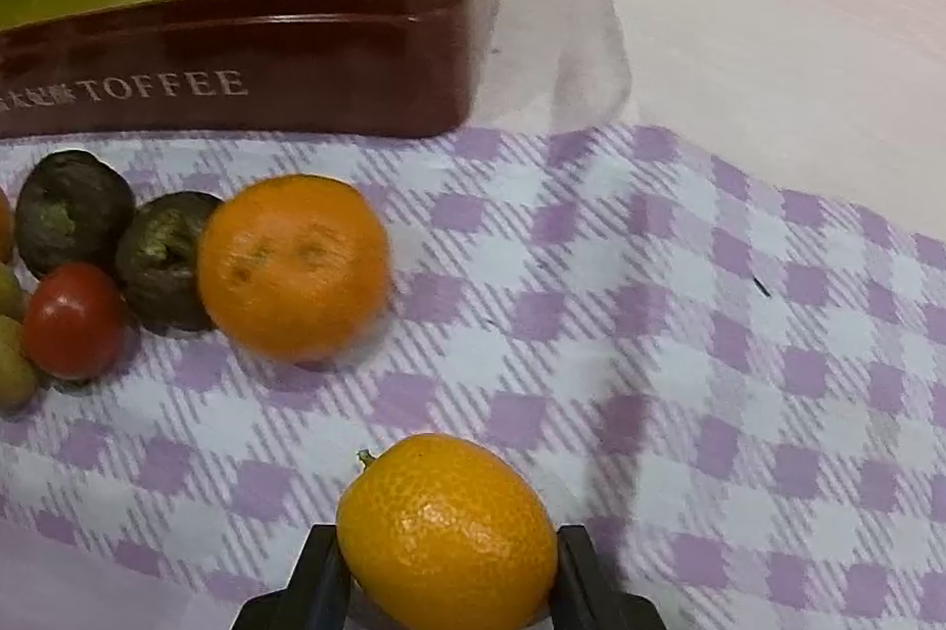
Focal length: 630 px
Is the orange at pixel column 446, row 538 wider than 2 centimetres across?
Yes.
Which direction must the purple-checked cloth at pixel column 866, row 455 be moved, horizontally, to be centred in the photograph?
Left.
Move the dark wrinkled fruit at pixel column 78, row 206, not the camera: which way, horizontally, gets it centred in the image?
Right.
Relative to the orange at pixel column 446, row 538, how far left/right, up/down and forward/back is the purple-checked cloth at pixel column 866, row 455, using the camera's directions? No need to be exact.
11 centimetres right, 1 centimetre up, 4 centimetres forward.
